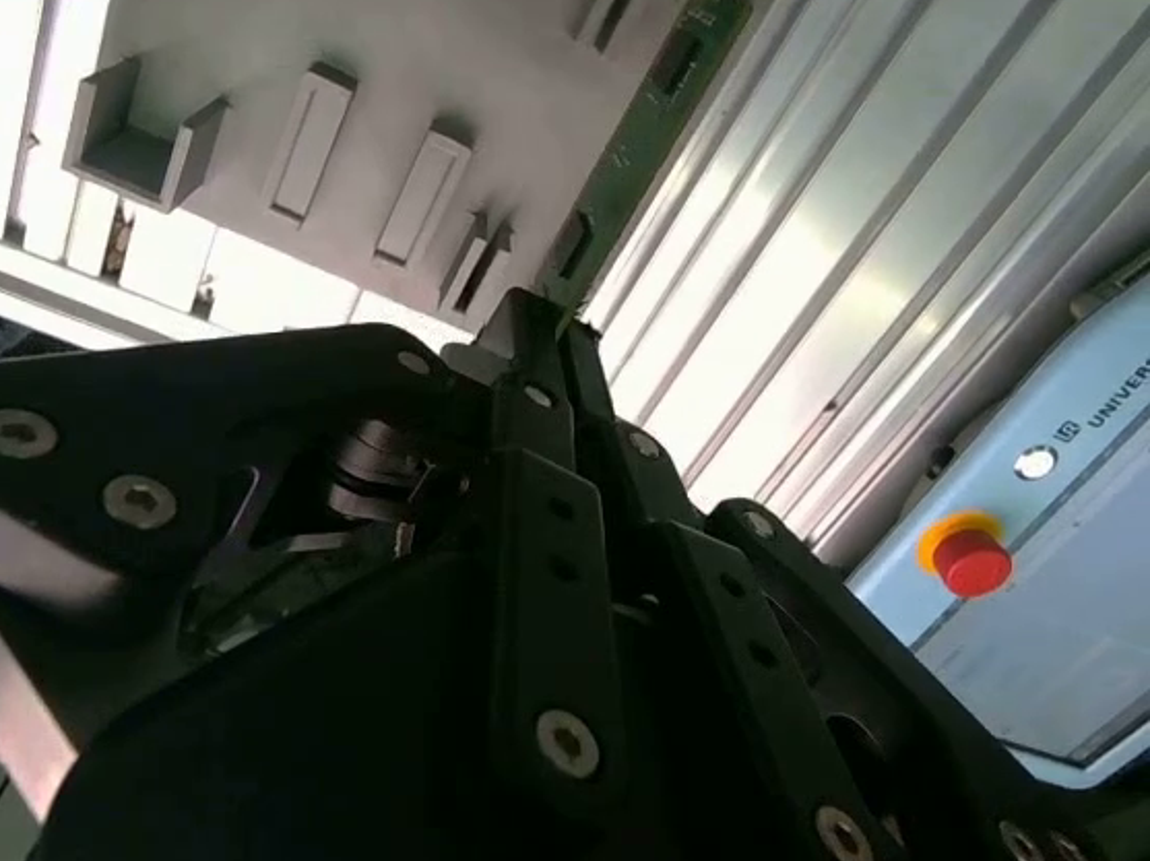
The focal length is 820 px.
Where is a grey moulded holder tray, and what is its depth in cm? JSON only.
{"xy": [151, 170], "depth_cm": 29.3}
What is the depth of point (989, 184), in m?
0.322
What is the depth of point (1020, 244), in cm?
33.5
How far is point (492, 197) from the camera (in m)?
0.317
